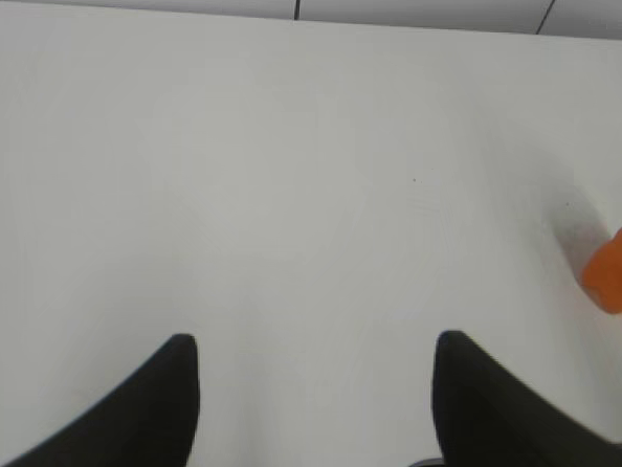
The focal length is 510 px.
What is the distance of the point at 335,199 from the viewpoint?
16.92 inches

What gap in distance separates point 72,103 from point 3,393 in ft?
0.89

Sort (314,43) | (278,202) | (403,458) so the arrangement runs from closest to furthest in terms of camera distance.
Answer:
(403,458), (278,202), (314,43)

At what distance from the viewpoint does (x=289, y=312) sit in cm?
35.2

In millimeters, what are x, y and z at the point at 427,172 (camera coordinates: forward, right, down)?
(467, 106, -56)

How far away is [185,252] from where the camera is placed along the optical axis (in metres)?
0.37

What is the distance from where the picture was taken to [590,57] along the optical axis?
663mm

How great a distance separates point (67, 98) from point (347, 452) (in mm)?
384

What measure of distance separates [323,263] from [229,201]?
93mm

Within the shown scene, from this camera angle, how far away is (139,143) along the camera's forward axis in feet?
1.45

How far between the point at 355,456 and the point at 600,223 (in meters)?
0.31

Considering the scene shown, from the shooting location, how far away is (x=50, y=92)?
468mm

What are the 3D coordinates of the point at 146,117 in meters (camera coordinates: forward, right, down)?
(0.464, -0.149, -0.105)

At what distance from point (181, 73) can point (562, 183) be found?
1.262ft

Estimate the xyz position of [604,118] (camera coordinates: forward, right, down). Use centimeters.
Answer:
(57.1, 32.4, -12.7)

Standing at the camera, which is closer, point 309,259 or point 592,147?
point 309,259

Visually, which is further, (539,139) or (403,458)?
(539,139)

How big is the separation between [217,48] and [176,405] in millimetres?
518

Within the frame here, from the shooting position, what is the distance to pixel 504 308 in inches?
14.93

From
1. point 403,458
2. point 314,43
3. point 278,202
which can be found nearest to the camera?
point 403,458

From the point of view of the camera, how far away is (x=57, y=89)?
47.3cm

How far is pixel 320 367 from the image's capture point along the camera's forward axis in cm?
32.9
